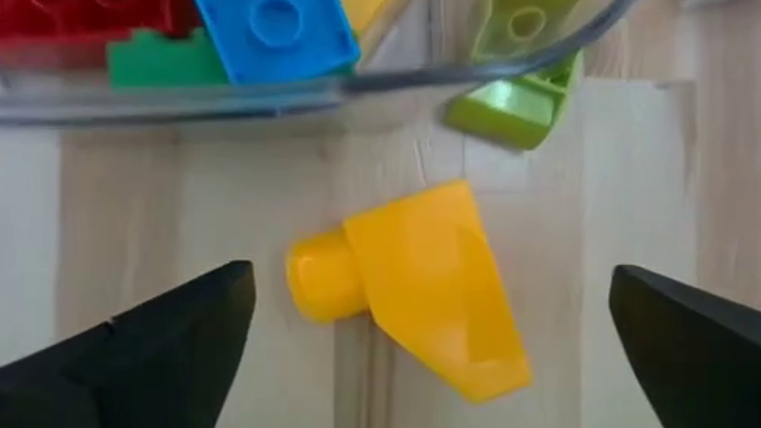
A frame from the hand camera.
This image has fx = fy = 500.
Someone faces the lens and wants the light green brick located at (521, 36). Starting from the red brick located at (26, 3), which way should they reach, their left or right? left
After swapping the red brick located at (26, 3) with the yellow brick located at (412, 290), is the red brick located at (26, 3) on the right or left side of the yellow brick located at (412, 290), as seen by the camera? right
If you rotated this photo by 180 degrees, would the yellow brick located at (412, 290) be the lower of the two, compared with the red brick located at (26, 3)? no
